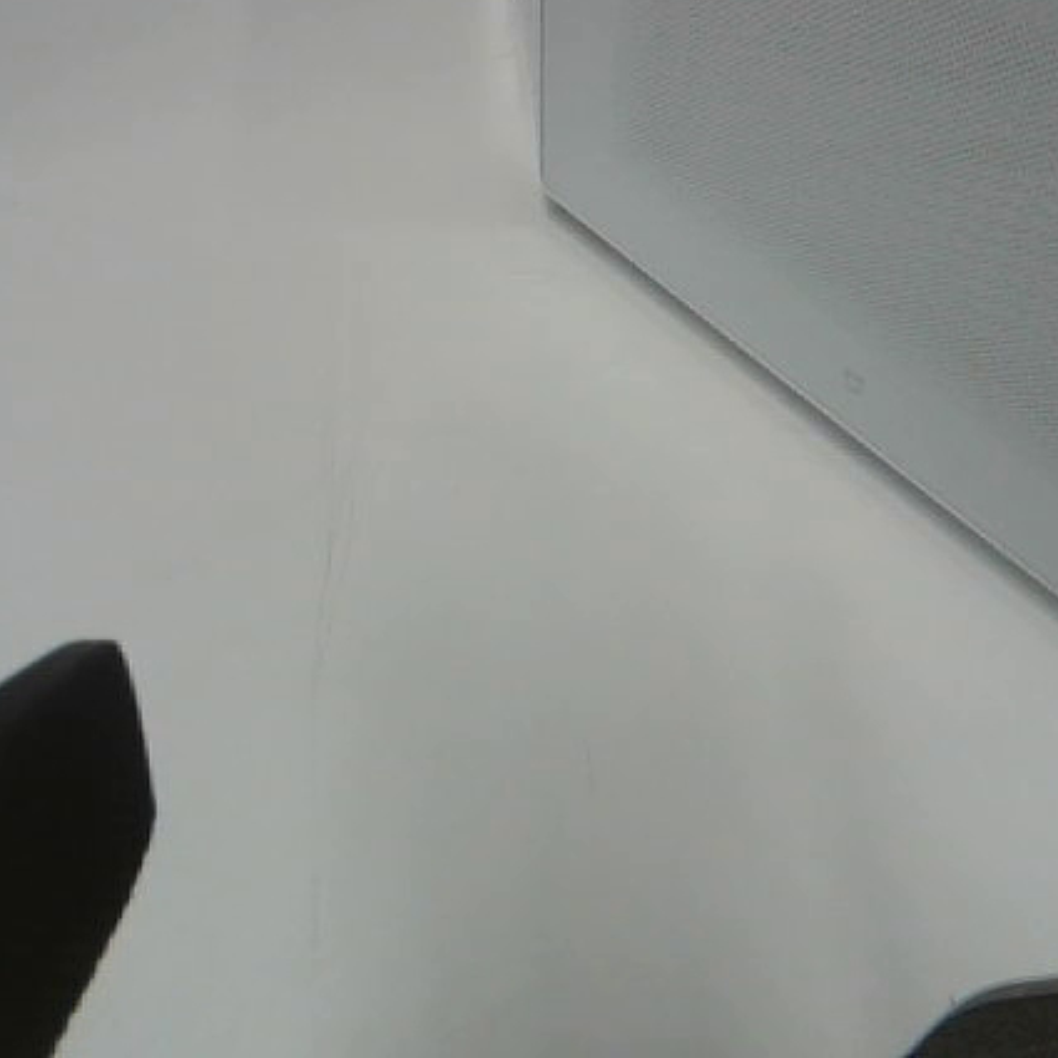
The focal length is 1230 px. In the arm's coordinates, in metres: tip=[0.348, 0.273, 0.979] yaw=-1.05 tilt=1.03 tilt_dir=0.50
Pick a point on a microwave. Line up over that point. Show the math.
Microwave: at (1049, 212)
Spot straight below the gripper: below the picture
Offset right in the picture ~ 0.116 m
Offset up in the picture ~ 0.198 m
Picture right, in the arm's axes = (cos(yaw), sin(yaw)) = (cos(-1.05), sin(-1.05)) = (0.498, -0.867)
Picture up, in the arm's axes = (-sin(yaw), cos(yaw)) = (0.867, 0.498)
Move = offset right * picture right + offset up * picture up = 0.116 * (0.498, -0.867) + 0.198 * (0.867, 0.498) = (0.229, -0.002) m
Goal = tip + move = (0.348, 0.273) + (0.229, -0.002) = (0.577, 0.271) m
Length of the move = sqrt(0.229**2 + (-0.002)**2) = 0.229 m
Lined up to begin with (within 0.02 m)? 0.229 >= 0.02, so no
